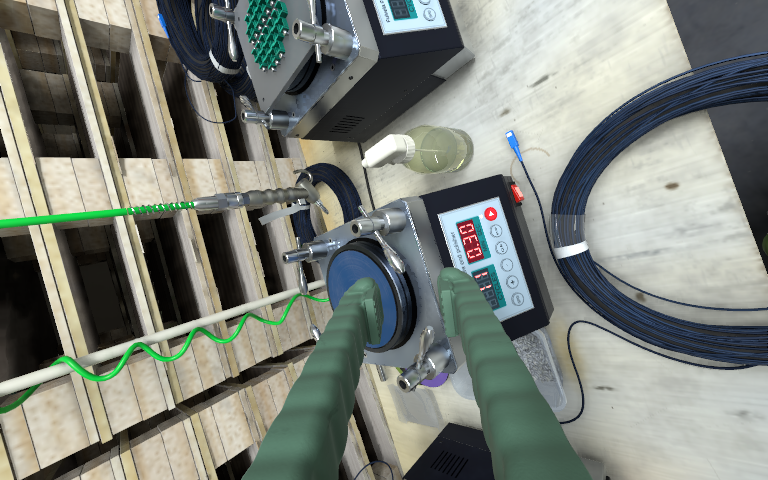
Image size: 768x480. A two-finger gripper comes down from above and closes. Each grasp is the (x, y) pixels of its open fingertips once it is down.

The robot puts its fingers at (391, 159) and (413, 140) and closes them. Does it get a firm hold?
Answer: No

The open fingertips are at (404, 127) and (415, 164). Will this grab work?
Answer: Yes

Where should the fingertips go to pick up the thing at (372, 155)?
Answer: [[381, 179], [418, 128]]

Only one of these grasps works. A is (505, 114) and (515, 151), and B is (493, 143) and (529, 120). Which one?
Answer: B

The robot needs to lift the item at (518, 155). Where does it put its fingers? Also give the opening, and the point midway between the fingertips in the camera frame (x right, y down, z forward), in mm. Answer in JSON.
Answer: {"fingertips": [[502, 146], [525, 135]], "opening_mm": 34, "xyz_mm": [176, -134, 401]}

